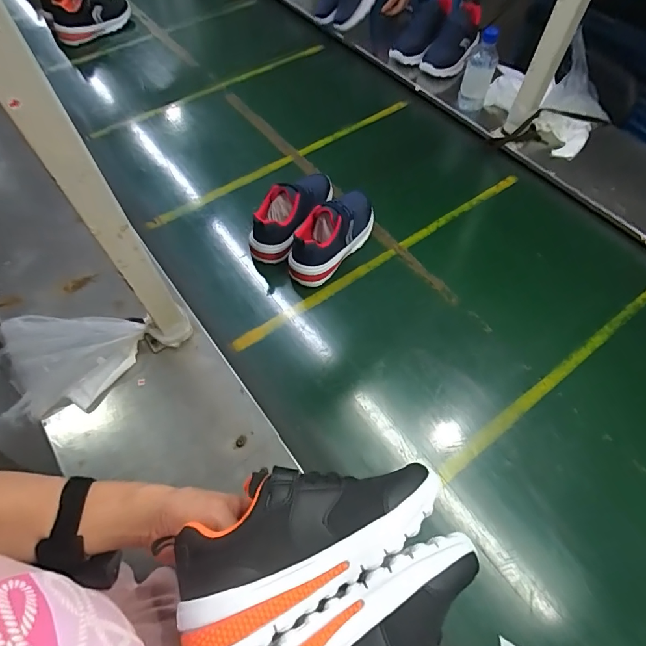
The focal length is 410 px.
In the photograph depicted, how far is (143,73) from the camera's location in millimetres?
1151

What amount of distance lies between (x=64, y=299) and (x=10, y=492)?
1.479ft

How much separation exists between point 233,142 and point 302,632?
42.23 inches

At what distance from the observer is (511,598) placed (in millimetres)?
520

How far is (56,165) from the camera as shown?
14.48 inches

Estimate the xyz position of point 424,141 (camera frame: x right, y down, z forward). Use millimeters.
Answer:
(260, -464, 1046)

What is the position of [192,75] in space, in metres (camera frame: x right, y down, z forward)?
(-0.350, -0.663, 1.094)

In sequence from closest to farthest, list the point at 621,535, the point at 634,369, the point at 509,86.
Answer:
the point at 621,535 → the point at 634,369 → the point at 509,86

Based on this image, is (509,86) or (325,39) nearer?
(509,86)

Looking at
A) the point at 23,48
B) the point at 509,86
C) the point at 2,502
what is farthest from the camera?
the point at 509,86

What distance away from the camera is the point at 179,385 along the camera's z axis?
2.095ft

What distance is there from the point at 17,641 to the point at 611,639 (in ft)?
2.048

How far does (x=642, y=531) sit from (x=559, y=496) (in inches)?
4.12

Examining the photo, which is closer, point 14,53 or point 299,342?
point 14,53

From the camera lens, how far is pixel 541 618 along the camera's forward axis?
0.510 meters

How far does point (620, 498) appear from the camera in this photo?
57.6 cm

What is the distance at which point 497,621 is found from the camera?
19.95 inches

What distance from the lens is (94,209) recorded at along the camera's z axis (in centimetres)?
42.1

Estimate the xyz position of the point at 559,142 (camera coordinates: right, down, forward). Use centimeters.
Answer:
(54.4, -41.4, 94.1)

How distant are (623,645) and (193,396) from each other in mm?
640

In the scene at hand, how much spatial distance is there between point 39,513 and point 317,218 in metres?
0.572

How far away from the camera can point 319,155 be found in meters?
0.991
